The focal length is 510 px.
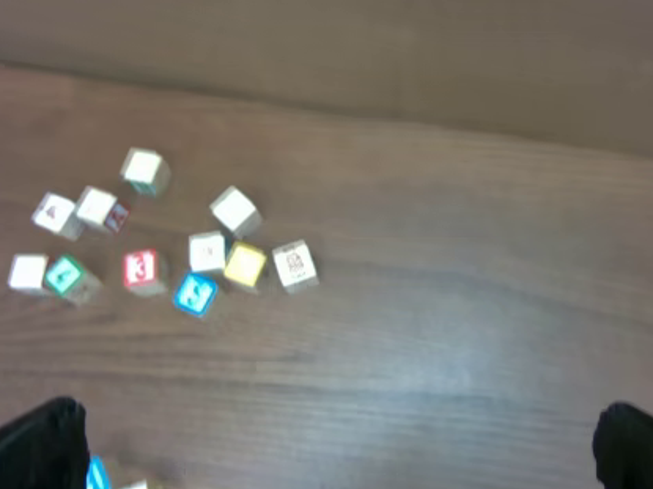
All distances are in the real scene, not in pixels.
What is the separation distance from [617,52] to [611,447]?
1.251 ft

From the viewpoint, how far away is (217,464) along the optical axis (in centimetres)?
42.3

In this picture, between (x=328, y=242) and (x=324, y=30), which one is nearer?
(x=324, y=30)

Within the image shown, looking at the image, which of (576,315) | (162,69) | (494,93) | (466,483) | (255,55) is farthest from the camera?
(162,69)

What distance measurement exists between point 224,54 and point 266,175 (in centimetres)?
12.7

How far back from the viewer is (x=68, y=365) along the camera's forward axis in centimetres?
47.3

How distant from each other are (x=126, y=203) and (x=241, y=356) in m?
0.205

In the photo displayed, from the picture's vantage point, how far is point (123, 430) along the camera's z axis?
1.459 ft

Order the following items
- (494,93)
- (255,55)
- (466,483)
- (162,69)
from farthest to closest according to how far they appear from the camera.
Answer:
(162,69), (255,55), (494,93), (466,483)

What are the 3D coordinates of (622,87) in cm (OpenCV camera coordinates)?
(24.4, -13.0, 40.4)

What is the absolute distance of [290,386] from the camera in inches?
17.25

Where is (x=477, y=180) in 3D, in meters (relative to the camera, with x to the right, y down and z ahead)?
(0.146, -0.062, 0.485)

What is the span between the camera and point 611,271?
435mm

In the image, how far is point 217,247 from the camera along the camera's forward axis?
46.2 cm

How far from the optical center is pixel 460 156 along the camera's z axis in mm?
497

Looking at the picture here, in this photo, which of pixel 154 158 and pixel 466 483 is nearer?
pixel 466 483

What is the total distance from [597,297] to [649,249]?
0.223 ft

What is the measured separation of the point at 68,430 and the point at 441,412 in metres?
0.366

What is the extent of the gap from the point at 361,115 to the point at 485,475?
1.167 feet

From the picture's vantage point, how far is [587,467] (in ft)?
1.256

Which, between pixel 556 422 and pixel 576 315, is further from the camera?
pixel 576 315

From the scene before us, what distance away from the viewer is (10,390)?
471 millimetres

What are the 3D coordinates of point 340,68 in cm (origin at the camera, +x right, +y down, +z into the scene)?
(1.4, -16.7, 48.1)
